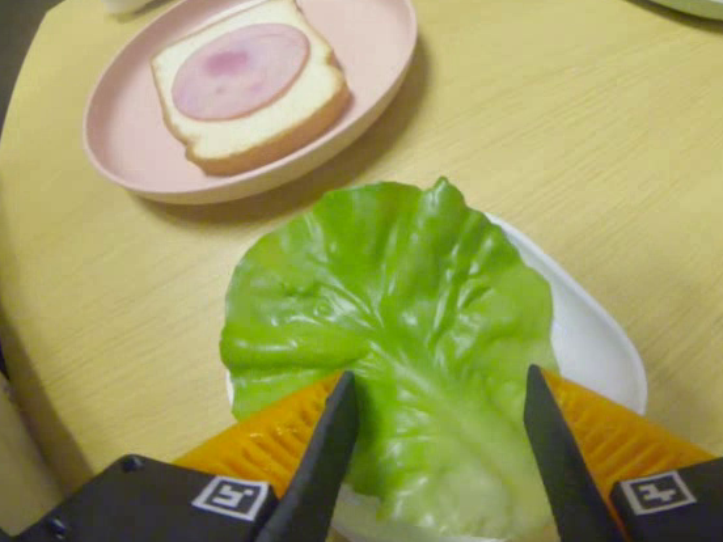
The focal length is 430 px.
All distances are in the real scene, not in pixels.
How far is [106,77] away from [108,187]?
83mm

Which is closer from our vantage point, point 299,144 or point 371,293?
point 371,293

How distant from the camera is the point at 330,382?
142 mm

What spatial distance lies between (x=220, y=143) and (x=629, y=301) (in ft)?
0.679

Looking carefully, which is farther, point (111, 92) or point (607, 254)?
point (111, 92)

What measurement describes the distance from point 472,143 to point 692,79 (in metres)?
0.164

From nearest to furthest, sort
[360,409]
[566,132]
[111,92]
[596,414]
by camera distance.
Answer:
1. [596,414]
2. [360,409]
3. [566,132]
4. [111,92]

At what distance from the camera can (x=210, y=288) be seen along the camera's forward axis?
0.194 meters

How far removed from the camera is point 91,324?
0.203 meters

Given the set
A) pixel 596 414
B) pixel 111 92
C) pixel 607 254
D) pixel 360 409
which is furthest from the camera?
pixel 111 92

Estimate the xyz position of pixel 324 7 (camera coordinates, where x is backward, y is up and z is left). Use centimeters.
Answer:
(-23.3, 19.6, 3.5)

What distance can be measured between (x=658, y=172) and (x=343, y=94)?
16.8 centimetres

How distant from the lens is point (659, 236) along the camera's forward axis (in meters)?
0.165

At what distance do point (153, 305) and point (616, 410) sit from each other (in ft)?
0.660

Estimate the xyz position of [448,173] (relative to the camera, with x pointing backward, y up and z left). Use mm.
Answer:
(-195, 53, -41)

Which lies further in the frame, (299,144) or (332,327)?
(299,144)

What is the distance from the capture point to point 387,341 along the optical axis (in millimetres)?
147

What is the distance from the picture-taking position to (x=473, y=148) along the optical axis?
198 mm

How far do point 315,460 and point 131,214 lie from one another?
7.49 inches

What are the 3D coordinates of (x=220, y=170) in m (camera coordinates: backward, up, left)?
(-0.197, 0.053, 0.070)

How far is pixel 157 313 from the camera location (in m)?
0.196

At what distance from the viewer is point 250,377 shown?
0.508 ft

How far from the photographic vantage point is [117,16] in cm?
31.6
